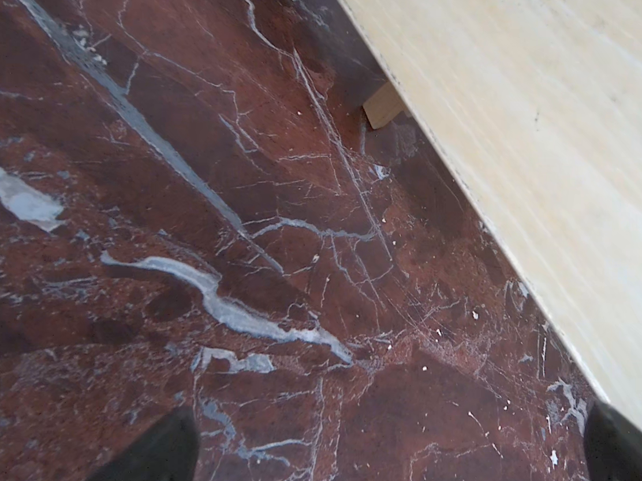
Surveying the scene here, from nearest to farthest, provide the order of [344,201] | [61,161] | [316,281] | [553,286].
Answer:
[553,286]
[61,161]
[316,281]
[344,201]

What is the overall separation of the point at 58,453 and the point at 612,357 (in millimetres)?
205

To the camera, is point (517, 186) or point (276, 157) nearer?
point (517, 186)

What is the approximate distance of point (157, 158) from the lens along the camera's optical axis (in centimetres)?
19.2

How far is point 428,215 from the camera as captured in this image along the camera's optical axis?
27.5 centimetres

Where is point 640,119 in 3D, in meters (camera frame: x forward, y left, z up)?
(0.132, -0.127, 0.045)

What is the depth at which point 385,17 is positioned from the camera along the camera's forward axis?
17.2 cm

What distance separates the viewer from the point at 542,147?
14.7 cm

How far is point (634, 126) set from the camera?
13.3cm

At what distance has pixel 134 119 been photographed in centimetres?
19.1

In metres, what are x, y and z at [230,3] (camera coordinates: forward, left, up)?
(0.229, 0.051, 0.130)

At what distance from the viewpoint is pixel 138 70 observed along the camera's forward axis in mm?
196

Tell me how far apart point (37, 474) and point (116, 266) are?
6.8 cm

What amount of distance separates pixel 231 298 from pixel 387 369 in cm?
9.8

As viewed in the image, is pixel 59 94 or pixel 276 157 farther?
pixel 276 157

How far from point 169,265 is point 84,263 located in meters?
0.030

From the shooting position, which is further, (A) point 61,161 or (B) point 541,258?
(A) point 61,161

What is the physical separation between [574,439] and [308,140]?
1.029 ft

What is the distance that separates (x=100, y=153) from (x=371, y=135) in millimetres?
156

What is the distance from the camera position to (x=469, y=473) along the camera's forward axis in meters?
0.244

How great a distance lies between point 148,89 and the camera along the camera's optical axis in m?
0.197

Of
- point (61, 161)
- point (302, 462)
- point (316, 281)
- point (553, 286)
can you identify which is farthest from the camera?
point (316, 281)

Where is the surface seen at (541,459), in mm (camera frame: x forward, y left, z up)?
(280, -166, -154)
